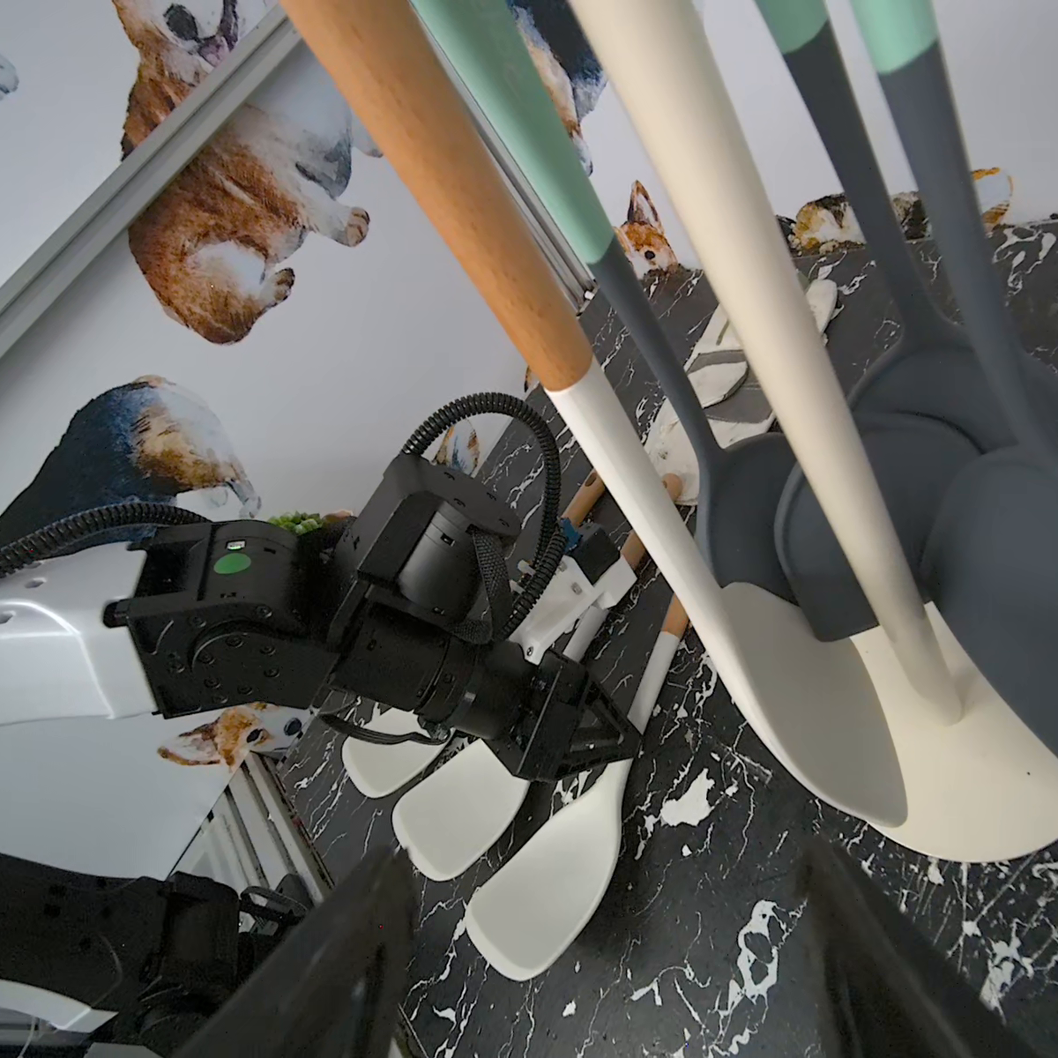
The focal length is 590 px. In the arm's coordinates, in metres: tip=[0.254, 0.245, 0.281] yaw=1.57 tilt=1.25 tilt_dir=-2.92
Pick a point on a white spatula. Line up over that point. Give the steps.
White spatula: pixel (535, 905)
Where the gripper would land: (942, 1018)
Error right in the image ≈ -0.213 m
Error up in the image ≈ 0.057 m
Image right, in the arm's axes = (cos(yaw), sin(yaw)) = (cos(1.57), sin(1.57)) = (0.001, 1.000)
Image up, in the arm's axes = (-sin(yaw), cos(yaw)) = (-1.000, 0.001)
Move = error right · image right + error up · image up = -0.213 · (0.001, 1.000) + 0.057 · (-1.000, 0.001) = (-0.057, -0.213) m
New position = tip + move = (0.254, 0.245) + (-0.057, -0.213) = (0.197, 0.032) m
Distance to move = √((-0.057)² + (-0.213)²) = 0.220 m
Lined up before the move (within 0.02 m)? 0.220 ≥ 0.02, so no
